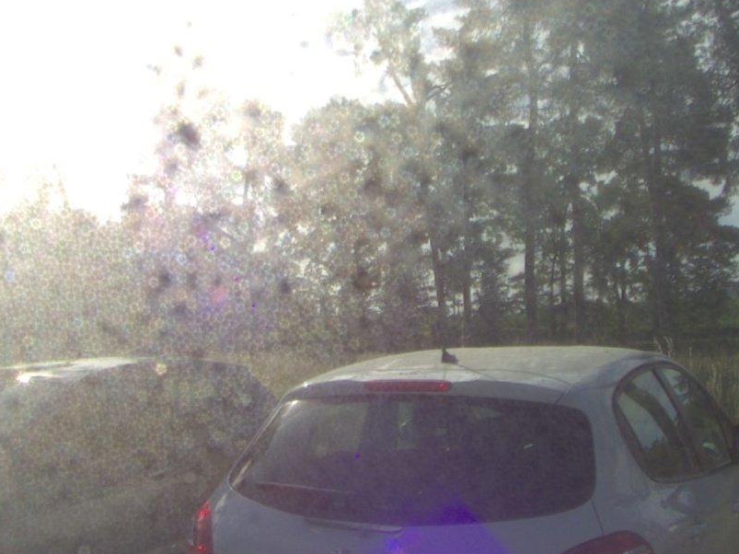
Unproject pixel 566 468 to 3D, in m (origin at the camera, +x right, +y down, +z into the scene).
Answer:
(0.56, 0.54, 2.64)

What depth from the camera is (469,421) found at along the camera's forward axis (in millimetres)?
2913

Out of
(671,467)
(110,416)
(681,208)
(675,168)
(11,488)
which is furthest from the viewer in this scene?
(675,168)

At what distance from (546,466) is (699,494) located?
82 cm

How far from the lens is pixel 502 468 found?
9.11 ft

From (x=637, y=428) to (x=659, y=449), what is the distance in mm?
107

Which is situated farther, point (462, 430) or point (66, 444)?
point (66, 444)

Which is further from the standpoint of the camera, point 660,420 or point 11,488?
point 11,488

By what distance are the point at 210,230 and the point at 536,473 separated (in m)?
59.4

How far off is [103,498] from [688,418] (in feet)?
9.05

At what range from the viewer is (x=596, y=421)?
2.78m

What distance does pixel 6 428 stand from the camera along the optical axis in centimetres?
568

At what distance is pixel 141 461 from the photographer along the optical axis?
4.77 meters

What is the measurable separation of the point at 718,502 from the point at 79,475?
289 cm

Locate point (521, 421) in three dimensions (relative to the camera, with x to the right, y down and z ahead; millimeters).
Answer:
(461, 430, 2807)

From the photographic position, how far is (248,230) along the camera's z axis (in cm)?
5602

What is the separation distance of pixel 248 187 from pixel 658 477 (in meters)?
55.3

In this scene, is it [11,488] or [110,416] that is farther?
[110,416]

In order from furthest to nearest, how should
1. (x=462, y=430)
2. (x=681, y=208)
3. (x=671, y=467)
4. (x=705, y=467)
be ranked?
(x=681, y=208) > (x=705, y=467) > (x=671, y=467) > (x=462, y=430)

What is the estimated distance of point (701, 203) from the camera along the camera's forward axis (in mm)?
50214

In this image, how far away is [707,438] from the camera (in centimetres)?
376

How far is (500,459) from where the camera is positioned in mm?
2692

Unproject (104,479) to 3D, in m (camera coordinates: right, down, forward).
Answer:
(-1.39, 1.02, 4.56)
